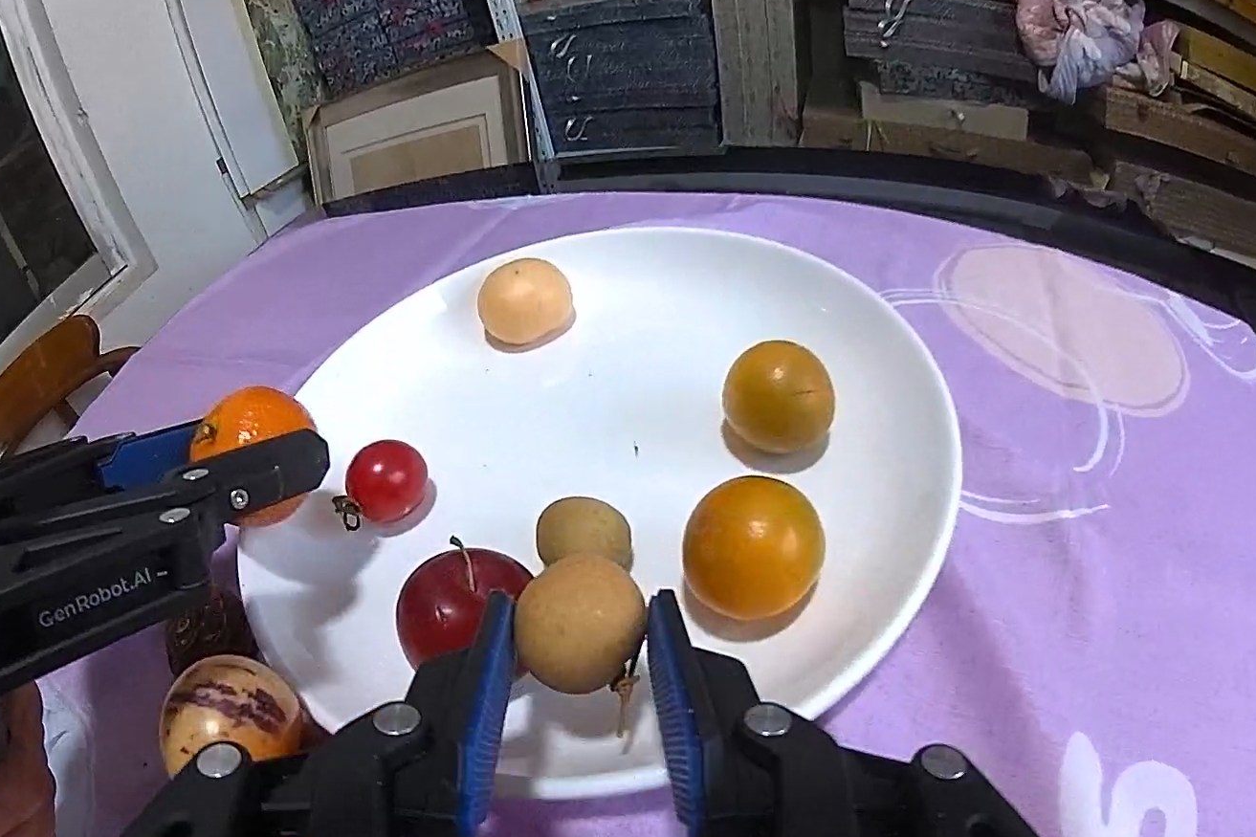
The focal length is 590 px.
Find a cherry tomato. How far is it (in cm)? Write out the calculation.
Location: (387, 481)
Endpoints: (361, 448), (414, 511)
Apparent span = √((414 − 361)² + (511 − 448)²) = 82 px
True span ≈ 3.0 cm
Depth = focal length × true span / apparent span = 590 × 3.0 / 82 = 21.6 cm
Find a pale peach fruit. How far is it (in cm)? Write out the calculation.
Location: (523, 301)
Endpoints: (479, 318), (571, 288)
Apparent span = √((571 − 479)² + (318 − 288)²) = 97 px
True span ≈ 4.6 cm
Depth = focal length × true span / apparent span = 590 × 4.6 / 97 = 28.0 cm
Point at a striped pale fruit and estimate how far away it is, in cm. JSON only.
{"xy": [230, 715], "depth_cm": 10.6}
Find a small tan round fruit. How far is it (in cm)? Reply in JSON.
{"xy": [579, 622], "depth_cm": 11.0}
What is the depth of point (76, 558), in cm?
7.8
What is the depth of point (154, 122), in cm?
91.9
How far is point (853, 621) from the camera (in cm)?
13.1
